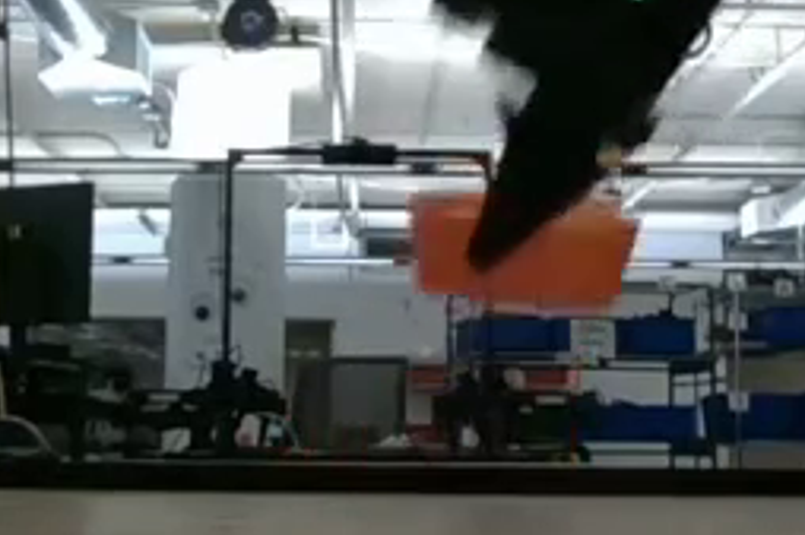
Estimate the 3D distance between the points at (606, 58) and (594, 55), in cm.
0.5
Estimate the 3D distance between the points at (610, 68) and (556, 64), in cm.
1.9
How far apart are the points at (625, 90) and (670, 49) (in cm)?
8.2
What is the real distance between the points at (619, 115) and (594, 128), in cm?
1.0
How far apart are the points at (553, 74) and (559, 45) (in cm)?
1.0
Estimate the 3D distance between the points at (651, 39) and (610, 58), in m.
0.07
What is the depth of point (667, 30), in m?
0.43
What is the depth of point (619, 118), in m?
0.37
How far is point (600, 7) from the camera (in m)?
0.43
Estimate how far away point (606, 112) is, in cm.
36.7
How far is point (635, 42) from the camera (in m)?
0.43
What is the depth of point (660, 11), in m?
0.42
